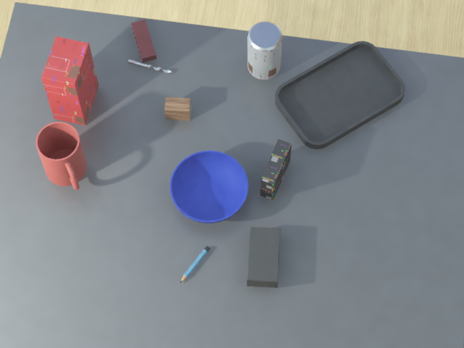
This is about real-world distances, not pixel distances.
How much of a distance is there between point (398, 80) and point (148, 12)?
1.227 meters

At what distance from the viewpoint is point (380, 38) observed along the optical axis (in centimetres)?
336.0

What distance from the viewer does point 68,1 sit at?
342.0cm

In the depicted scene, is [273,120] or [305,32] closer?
[273,120]

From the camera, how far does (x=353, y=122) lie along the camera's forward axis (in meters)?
2.327

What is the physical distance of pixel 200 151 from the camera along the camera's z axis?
2254mm

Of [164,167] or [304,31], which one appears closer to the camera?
[164,167]

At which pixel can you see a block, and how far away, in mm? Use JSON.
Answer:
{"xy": [143, 40], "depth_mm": 2393}

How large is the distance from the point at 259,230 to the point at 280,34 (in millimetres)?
381

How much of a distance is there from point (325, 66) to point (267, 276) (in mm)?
474

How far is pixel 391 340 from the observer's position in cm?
214.7

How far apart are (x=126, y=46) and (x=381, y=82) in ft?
1.704

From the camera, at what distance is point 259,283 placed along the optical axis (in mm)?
2171

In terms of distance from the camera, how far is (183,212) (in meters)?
2.202

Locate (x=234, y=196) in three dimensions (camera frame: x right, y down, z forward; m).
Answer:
(0.005, 0.043, 2.256)

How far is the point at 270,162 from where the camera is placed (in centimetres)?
221.4

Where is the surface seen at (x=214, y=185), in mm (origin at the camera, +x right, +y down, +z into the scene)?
(-34, 23, 2272)

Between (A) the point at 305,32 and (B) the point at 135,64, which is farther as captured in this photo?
(A) the point at 305,32
